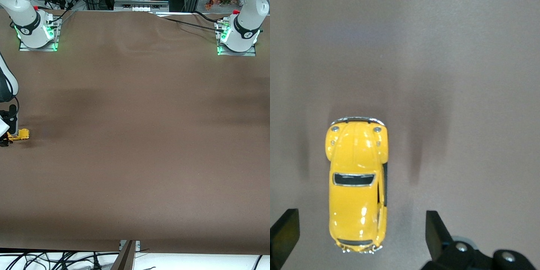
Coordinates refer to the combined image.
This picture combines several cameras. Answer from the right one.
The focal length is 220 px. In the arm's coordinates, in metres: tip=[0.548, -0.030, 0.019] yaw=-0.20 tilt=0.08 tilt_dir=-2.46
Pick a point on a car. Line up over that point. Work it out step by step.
Car: pixel (356, 188)
Going straight down, the gripper lands at: (364, 215)
Gap right in the image ≈ -0.003 m
Gap up in the image ≈ 0.027 m
Image right, in the arm's axes = (cos(yaw), sin(yaw)) = (cos(-0.20), sin(-0.20)) = (0.980, -0.199)
Image up, in the arm's axes = (-sin(yaw), cos(yaw)) = (0.199, 0.980)
Move = gap right * image right + gap up * image up = -0.003 * (0.980, -0.199) + 0.027 * (0.199, 0.980) = (0.002, 0.027) m
Goal = tip + move = (0.548, -0.030) + (0.002, 0.027) = (0.550, -0.003) m
Distance to move = sqrt(0.002^2 + 0.027^2) = 0.027 m
Already lined up (within 0.02 m)? 0.027 >= 0.02, so no
